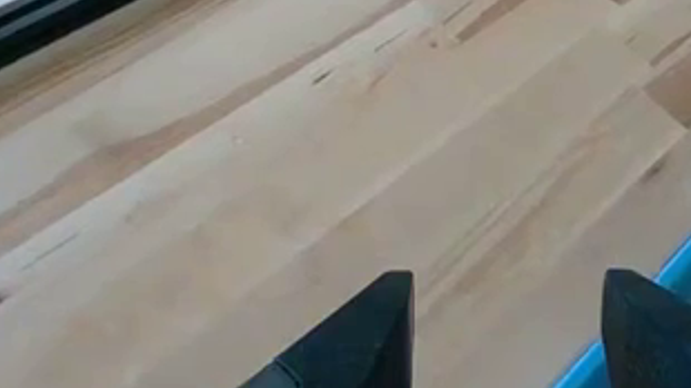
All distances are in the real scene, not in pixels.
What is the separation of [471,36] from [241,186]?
0.172 metres

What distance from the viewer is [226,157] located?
39.7 cm

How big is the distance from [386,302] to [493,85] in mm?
357

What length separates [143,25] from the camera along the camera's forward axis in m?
0.432

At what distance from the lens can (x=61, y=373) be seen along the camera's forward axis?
1.123 feet

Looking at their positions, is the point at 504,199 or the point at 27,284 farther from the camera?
the point at 504,199

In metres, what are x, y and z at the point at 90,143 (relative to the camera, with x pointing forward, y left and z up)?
(0.396, 0.130, 0.026)

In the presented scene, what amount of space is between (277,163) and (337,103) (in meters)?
0.051

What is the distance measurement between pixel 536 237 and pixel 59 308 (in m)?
0.238

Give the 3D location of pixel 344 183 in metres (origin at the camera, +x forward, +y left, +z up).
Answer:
(0.394, -0.001, 0.006)

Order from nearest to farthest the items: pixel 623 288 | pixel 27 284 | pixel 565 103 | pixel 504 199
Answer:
pixel 623 288 < pixel 27 284 < pixel 504 199 < pixel 565 103

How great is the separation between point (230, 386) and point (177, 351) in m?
0.030

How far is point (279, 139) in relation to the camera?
15.91 inches

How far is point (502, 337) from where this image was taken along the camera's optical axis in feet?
1.177

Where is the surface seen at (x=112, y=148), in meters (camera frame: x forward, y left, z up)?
(0.395, 0.119, 0.024)

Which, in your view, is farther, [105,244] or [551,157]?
[551,157]

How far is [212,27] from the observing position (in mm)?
435

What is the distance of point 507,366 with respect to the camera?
35.2 cm

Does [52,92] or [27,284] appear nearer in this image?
[27,284]

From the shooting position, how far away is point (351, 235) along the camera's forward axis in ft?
1.247

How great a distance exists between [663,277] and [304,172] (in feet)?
0.647

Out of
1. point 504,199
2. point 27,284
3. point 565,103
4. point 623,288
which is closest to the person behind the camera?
point 623,288

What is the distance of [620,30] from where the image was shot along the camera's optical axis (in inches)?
18.05
